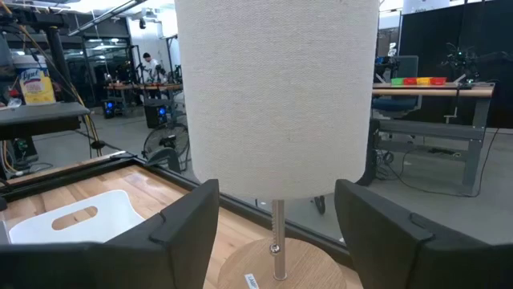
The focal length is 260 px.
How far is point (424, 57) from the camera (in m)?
2.662
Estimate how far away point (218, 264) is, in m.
0.358
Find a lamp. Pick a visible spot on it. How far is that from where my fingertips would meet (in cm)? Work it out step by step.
Where the fingertips would meet: at (281, 189), depth ≈ 10.9 cm
Lamp: at (278, 54), depth ≈ 17.1 cm
Ahead = object depth − fingertip depth = 17.1 − 10.9 = 6.2 cm
Right of the fingertips ≈ 0.4 cm
Down from the fingertips ≈ -7.8 cm
Straight-line distance = √(ahead² + right² + down²) = √(6.2² + 0.4² + (-7.8)²) = 10.0 cm
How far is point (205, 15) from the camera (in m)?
0.172
